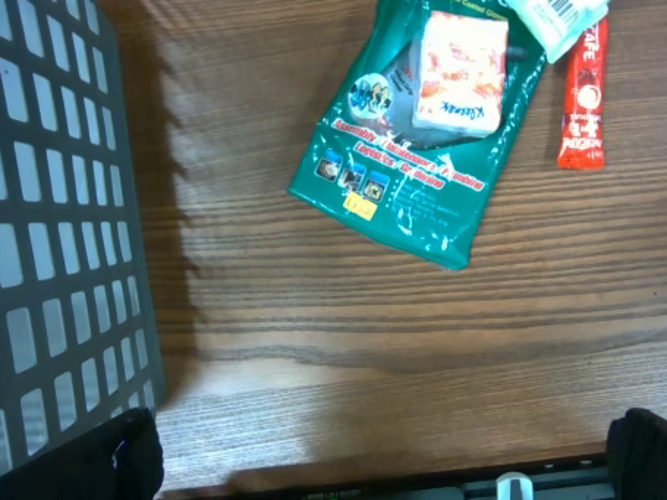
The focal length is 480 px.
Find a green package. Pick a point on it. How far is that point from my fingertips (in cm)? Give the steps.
Where the fingertips would meet: at (386, 434), depth ≈ 9.5 cm
Green package: at (398, 176), depth ≈ 33.3 cm
Ahead = object depth − fingertip depth = 33.3 − 9.5 = 23.8 cm
Right of the fingertips ≈ 0.6 cm
Down from the fingertips ≈ -9.6 cm
Straight-line distance = √(ahead² + right² + down²) = √(23.8² + 0.6² + (-9.6)²) = 25.7 cm
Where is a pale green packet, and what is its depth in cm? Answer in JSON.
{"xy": [551, 30], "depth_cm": 31.3}
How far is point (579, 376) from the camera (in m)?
0.372
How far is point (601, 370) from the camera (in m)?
0.372
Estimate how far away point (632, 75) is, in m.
0.349
